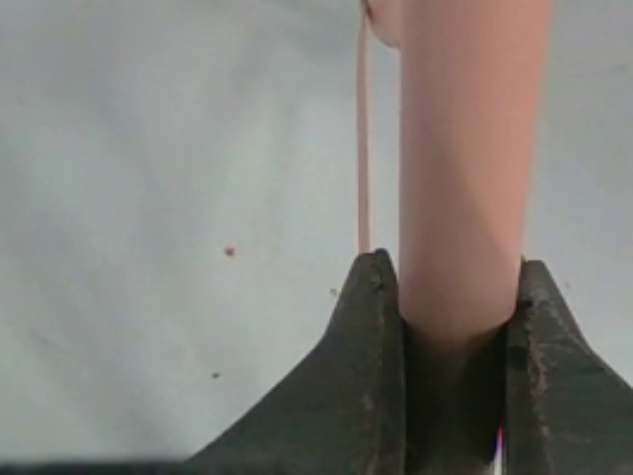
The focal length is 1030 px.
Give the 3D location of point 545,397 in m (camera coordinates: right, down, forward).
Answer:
(0.021, 0.015, 0.093)

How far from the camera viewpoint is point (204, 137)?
302mm

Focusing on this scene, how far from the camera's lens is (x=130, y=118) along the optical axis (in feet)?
0.996

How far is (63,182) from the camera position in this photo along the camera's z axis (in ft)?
0.994

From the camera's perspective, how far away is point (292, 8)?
304mm

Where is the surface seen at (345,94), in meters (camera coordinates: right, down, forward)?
(0.009, -0.042, 0.301)

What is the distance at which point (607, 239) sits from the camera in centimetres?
29.3

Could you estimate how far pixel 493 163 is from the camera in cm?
9.8

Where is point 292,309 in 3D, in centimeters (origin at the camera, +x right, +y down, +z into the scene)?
(-0.6, 2.0, 29.7)

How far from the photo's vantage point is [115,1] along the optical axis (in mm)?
307

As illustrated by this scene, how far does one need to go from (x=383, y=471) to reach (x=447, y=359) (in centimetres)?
2.9

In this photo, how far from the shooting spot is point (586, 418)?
0.287ft

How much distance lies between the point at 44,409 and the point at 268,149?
0.093 m

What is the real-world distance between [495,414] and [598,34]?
0.762ft

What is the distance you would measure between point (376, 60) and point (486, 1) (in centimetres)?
21.9

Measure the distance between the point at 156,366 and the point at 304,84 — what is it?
0.293ft

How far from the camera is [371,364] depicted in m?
0.105
